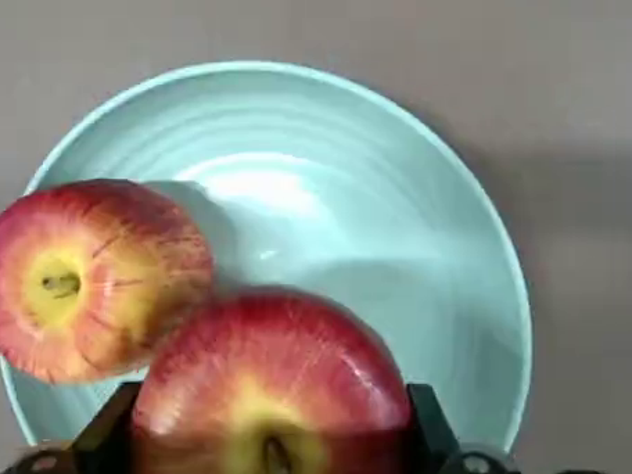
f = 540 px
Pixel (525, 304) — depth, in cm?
Depth: 17.9 centimetres.
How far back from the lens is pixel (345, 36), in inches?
8.0 inches from the camera.
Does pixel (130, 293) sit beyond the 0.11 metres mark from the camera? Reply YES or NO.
YES.
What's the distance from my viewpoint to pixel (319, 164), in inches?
7.9 inches.
